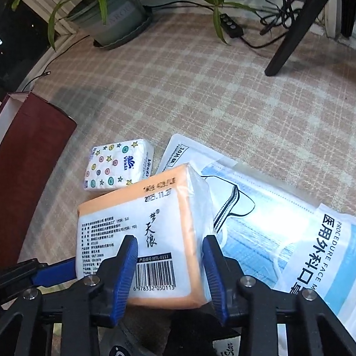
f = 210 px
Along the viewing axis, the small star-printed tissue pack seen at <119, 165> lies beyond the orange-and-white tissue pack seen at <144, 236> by 7.9 cm.
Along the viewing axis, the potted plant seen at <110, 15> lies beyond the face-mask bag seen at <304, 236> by 15.8 cm.
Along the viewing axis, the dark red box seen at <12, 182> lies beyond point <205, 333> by 11.4 cm.
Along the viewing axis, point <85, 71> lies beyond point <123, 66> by 5.5 cm.
